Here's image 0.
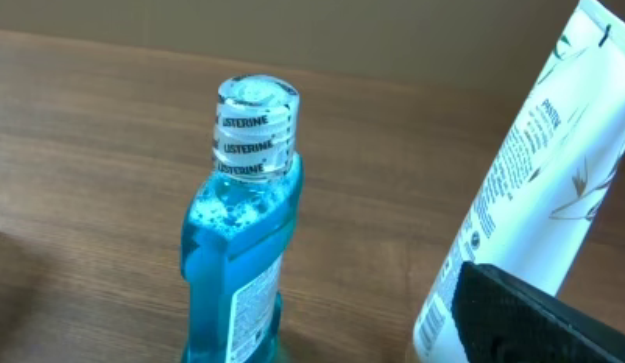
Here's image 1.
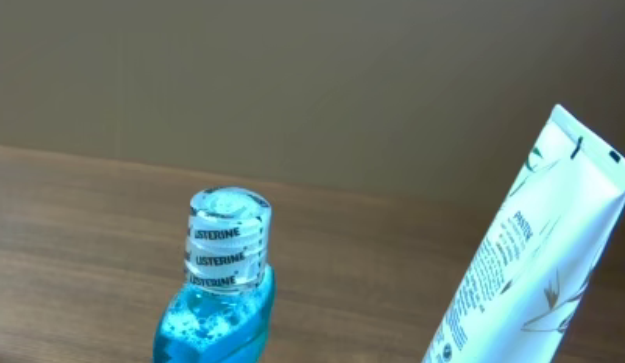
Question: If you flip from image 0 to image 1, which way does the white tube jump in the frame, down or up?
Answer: down

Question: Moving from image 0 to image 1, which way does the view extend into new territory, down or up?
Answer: up

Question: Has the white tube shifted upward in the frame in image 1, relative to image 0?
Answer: no

